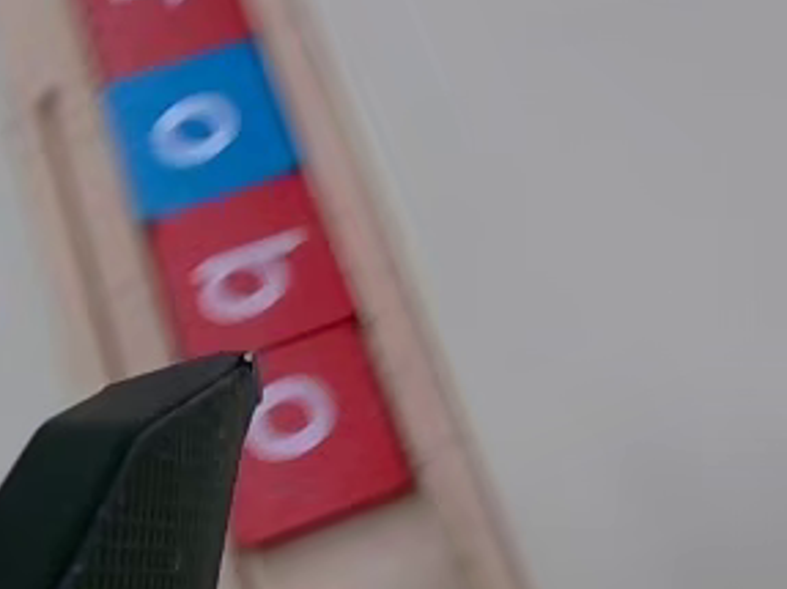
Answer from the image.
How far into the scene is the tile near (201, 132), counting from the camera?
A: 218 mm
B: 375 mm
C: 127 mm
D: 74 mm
A
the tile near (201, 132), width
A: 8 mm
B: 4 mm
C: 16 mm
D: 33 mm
D
